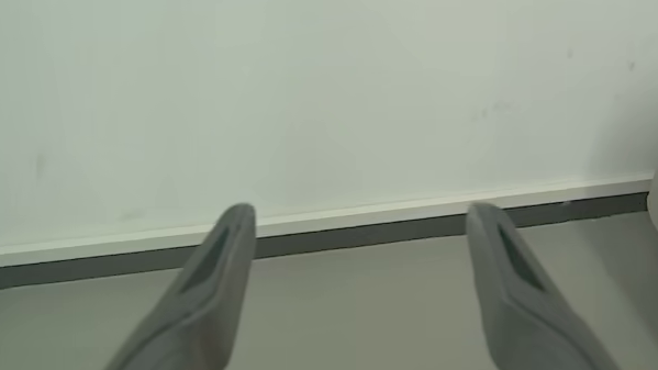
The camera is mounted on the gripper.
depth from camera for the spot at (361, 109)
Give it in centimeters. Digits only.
66.4
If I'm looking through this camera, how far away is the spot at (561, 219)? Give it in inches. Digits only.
31.0
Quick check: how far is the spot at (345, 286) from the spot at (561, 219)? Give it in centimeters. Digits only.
34.4
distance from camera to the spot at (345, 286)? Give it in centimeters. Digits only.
73.3
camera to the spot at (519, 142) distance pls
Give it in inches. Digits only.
28.0
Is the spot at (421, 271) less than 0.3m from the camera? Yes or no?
no
